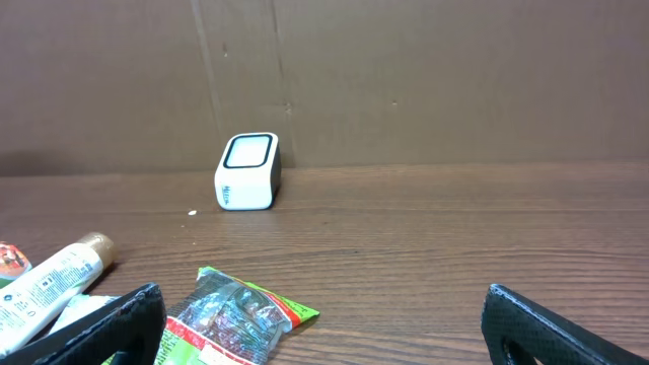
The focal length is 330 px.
Is the tube at (34, 298) rightward of where the gripper currently is? No.
Approach-axis distance from fingertips to the tube at (34, 298), please. No need to be exact. Close to 0.17 m.
